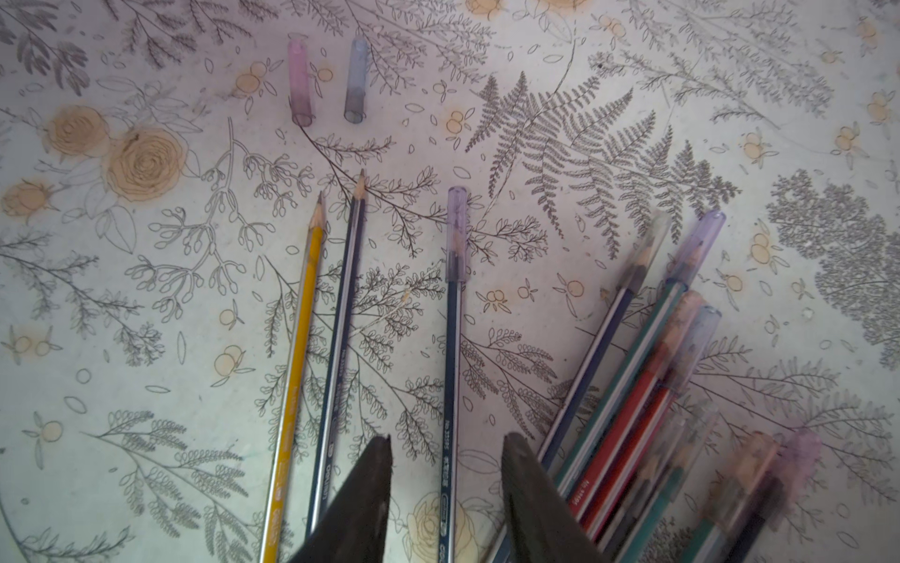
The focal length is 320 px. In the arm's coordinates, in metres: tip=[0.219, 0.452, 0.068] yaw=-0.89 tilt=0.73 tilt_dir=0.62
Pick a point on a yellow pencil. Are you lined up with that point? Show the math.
Yellow pencil: pixel (317, 224)
Spot straight below the gripper: (440, 428)
Gap right in the picture ~ -0.063 m
Gap up in the picture ~ 0.088 m
Picture right, in the arm's axes = (cos(yaw), sin(yaw)) = (cos(-0.89), sin(-0.89)) = (0.629, -0.777)
Picture up, in the arm's axes = (-sin(yaw), cos(yaw)) = (0.777, 0.629)
Move = gap right * picture right + gap up * picture up = -0.063 * (0.629, -0.777) + 0.088 * (0.777, 0.629) = (0.029, 0.104) m
New position = tip + move = (0.219, 0.452) + (0.029, 0.104) = (0.248, 0.556) m
Distance to move = sqrt(0.029**2 + 0.104**2) = 0.108 m
Lined up (within 0.02 m)? 0.108 >= 0.02, so no
